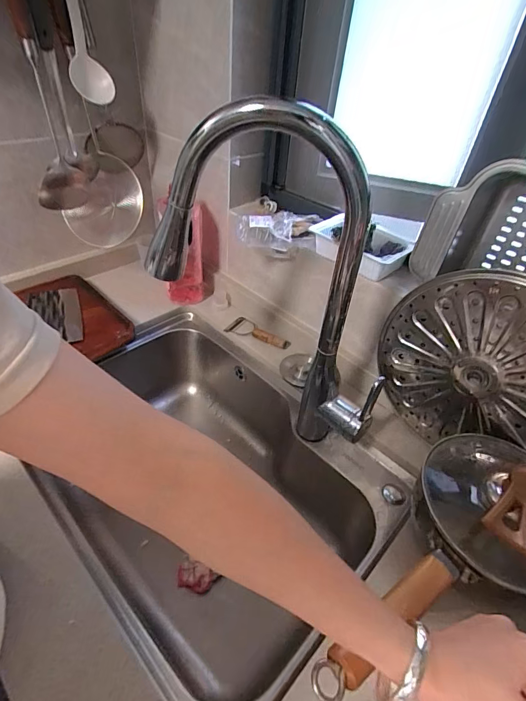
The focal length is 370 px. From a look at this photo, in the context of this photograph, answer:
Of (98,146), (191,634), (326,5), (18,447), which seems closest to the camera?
(18,447)

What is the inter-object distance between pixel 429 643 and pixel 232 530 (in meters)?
0.165

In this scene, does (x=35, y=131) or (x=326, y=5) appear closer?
(x=326, y=5)

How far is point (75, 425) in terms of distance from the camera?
0.205 m

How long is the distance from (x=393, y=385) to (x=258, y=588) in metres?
0.417

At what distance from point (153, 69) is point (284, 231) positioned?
0.443 m

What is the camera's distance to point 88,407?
208 millimetres

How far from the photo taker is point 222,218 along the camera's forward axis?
76.9cm

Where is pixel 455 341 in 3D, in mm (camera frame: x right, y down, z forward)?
(267, -12, 519)

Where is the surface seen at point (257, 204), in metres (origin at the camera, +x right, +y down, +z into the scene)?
(-0.011, -0.299, 0.765)

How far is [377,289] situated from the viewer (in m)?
0.596

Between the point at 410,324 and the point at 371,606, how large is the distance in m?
0.391

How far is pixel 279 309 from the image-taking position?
0.752 m

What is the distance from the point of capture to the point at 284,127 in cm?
35.1

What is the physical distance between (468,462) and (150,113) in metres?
0.885

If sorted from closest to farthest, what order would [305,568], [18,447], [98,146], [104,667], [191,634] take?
[18,447], [305,568], [104,667], [191,634], [98,146]

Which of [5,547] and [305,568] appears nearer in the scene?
[305,568]

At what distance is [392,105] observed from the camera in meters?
0.746

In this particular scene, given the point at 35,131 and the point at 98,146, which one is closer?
the point at 35,131

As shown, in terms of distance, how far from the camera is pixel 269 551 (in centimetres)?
25.4

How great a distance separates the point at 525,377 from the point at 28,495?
2.169 feet

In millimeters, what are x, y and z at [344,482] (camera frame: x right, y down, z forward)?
(123, 199, 562)

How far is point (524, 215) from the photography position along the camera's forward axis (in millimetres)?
488
